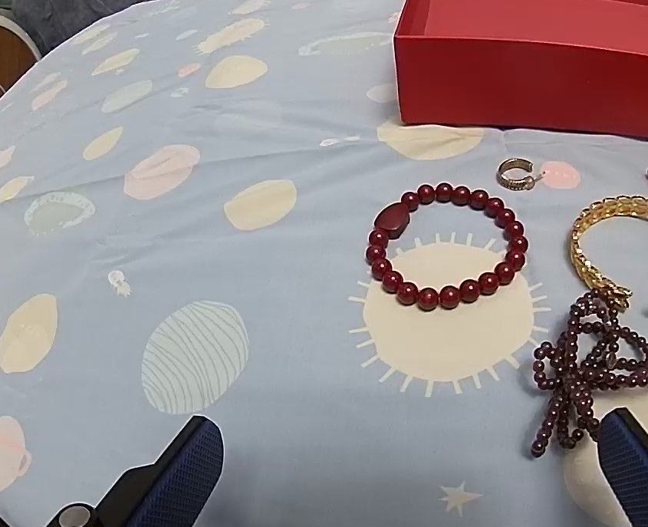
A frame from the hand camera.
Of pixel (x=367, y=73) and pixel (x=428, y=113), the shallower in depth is pixel (x=428, y=113).
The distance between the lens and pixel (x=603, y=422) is 10 cm.
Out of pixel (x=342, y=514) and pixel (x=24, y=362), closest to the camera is pixel (x=342, y=514).
